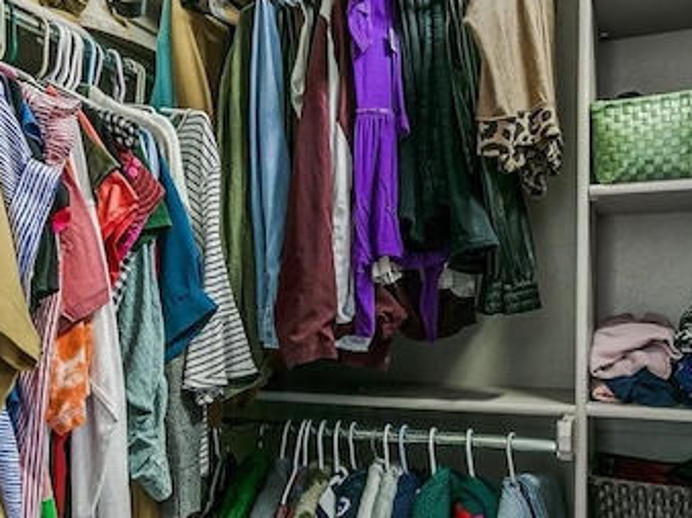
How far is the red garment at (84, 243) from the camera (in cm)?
104.6
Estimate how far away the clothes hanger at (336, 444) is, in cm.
158.4
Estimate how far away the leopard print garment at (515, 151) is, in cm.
131.7
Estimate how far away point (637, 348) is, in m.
1.447
